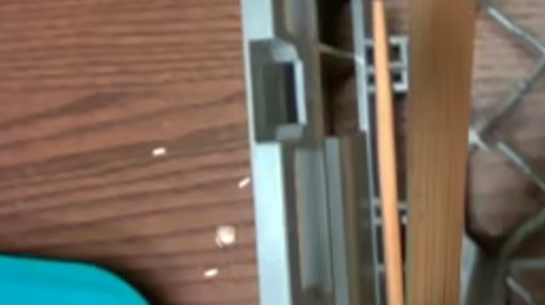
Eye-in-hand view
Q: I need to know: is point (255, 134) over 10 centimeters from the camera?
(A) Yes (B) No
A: A
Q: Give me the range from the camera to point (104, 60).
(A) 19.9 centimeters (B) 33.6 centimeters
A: B
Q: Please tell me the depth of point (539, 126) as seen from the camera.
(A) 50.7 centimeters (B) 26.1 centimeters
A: B
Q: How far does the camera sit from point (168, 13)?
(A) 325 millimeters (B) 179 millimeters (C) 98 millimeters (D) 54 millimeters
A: A
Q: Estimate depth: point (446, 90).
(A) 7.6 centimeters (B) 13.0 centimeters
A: A
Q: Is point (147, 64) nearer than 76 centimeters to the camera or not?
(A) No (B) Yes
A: B
